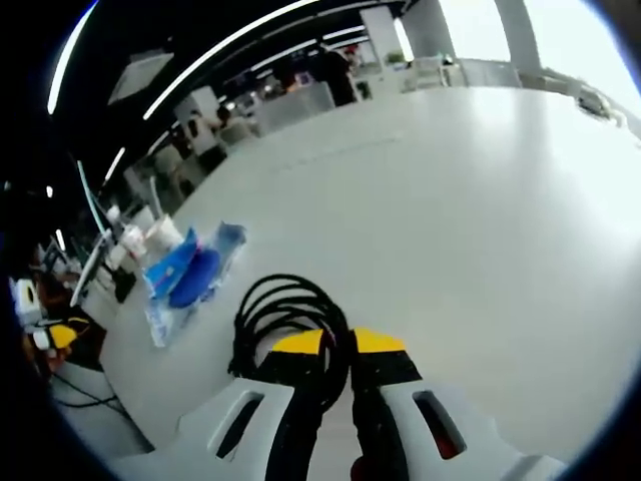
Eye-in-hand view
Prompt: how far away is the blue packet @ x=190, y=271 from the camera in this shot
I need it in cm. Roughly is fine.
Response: 27 cm

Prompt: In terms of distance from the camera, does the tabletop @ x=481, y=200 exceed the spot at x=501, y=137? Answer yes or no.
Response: no

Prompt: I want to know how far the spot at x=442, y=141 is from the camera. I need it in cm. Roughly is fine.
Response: 32 cm

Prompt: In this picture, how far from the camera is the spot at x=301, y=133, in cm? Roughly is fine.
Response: 67 cm

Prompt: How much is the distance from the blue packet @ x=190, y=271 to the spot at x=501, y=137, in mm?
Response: 583 mm

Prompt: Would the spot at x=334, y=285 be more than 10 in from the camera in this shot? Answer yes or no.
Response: no

